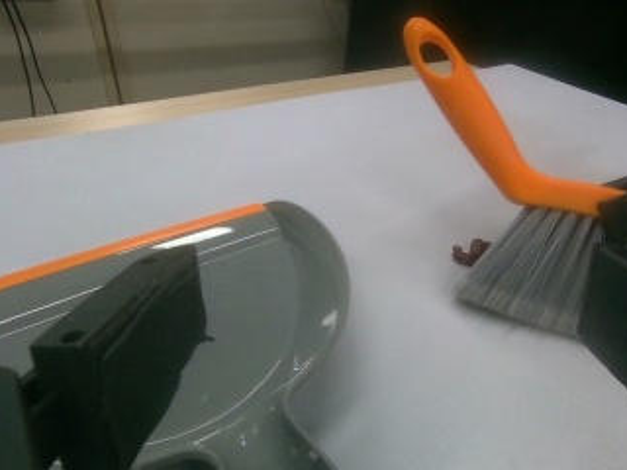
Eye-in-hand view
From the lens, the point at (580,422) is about 17.2cm away.
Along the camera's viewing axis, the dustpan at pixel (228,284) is 22.5cm out.
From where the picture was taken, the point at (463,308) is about 22.2cm away.
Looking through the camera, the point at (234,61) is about 151.2cm away.
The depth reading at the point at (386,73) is 60.3cm.
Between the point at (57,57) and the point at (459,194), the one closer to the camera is the point at (459,194).
